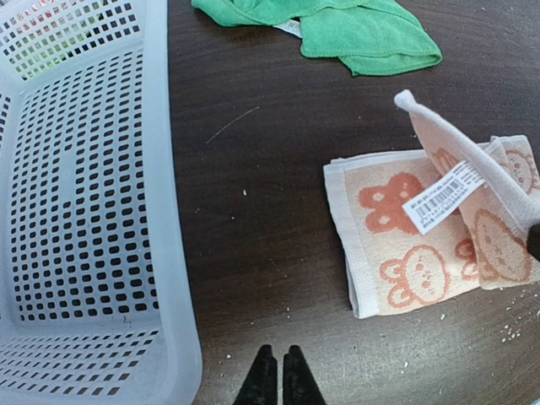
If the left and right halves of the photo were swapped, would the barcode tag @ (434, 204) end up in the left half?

yes

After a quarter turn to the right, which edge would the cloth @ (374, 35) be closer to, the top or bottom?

bottom

